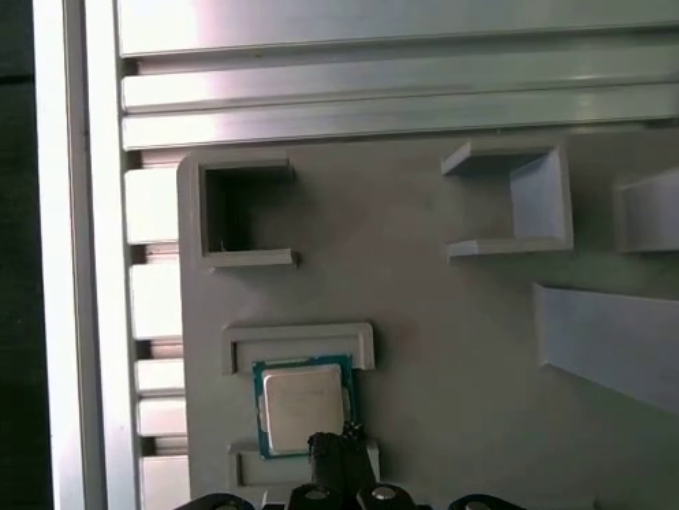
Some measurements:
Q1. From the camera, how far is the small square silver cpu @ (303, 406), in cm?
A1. 20.4

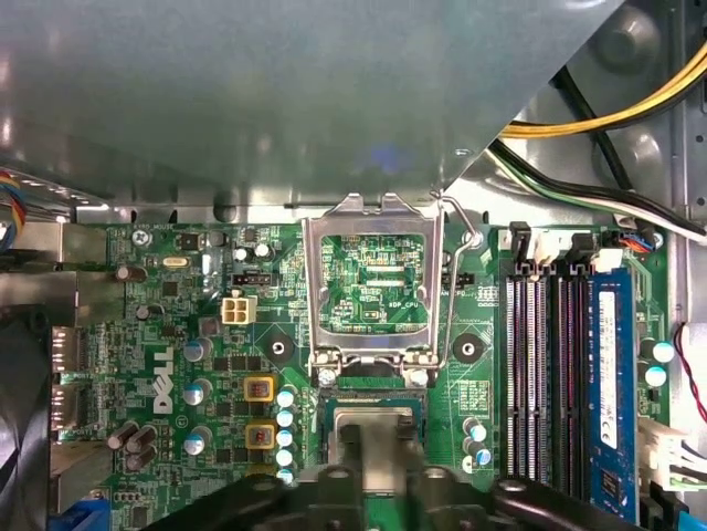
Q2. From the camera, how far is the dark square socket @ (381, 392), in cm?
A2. 17.2

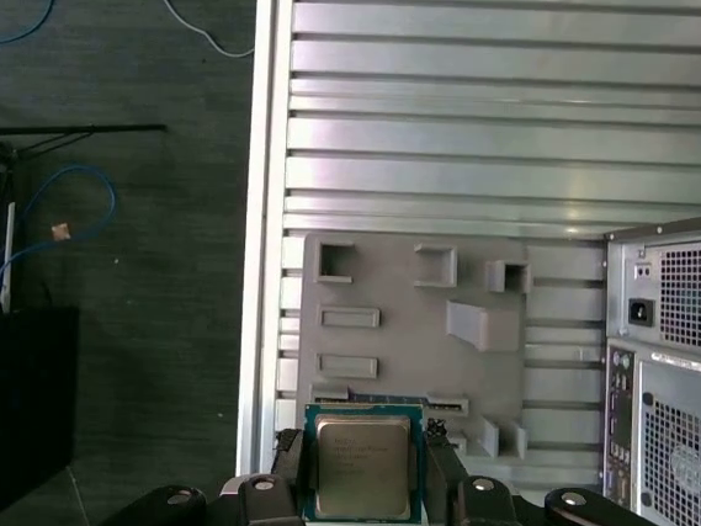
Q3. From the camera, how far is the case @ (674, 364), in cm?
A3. 37.9

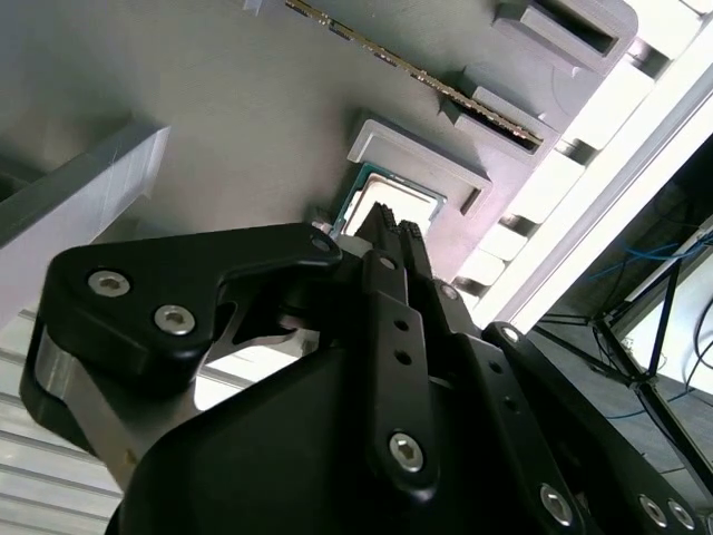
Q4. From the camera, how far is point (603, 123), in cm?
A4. 18.1

